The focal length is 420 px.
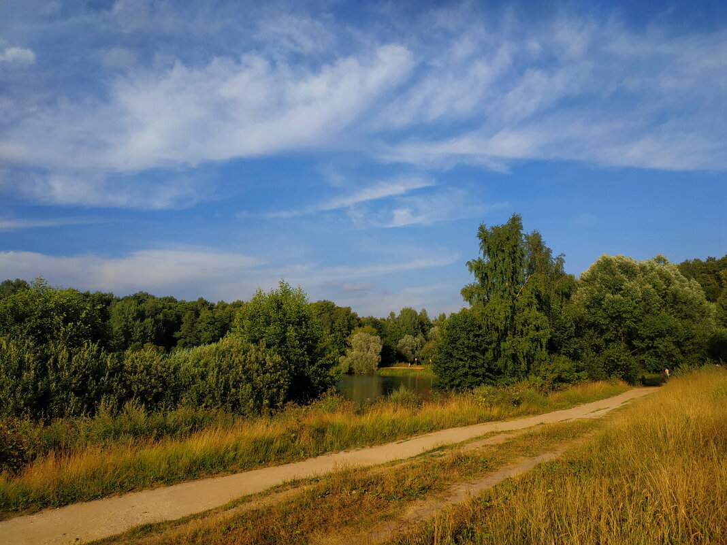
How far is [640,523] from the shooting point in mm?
4105

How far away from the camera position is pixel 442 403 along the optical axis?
1720 cm

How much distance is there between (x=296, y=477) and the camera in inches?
301

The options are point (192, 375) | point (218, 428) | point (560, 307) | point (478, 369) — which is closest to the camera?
point (218, 428)

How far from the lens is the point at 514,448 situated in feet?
32.2

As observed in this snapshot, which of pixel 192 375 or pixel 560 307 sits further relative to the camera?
pixel 560 307

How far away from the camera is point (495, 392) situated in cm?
1781

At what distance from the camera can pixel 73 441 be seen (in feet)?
28.3

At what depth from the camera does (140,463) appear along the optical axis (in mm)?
7863

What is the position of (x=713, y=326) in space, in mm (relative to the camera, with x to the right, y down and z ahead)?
(33564, 5154, 40188)

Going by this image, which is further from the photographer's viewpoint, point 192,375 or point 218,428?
point 192,375

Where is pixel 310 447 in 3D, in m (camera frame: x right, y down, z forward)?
(-1.28, 4.18, 10.03)

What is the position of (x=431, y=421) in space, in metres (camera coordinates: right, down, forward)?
(2.18, 4.80, 13.49)

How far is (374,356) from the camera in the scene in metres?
72.4

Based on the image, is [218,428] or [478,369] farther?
[478,369]

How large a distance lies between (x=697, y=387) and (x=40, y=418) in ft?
74.3

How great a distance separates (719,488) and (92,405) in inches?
575

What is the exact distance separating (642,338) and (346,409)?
95.2 ft

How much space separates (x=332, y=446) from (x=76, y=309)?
13821mm

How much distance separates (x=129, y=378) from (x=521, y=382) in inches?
863

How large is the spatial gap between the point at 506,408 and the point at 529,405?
1.97 metres

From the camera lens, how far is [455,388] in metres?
28.4

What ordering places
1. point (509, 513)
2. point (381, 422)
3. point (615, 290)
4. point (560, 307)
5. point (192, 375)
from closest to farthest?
point (509, 513) < point (381, 422) < point (192, 375) < point (560, 307) < point (615, 290)
